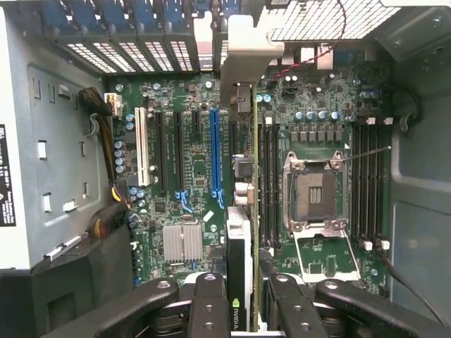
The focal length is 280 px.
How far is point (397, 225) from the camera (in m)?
0.321
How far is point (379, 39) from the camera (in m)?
0.266
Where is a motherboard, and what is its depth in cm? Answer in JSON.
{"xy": [179, 146], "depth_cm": 31.5}
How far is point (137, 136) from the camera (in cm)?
30.2
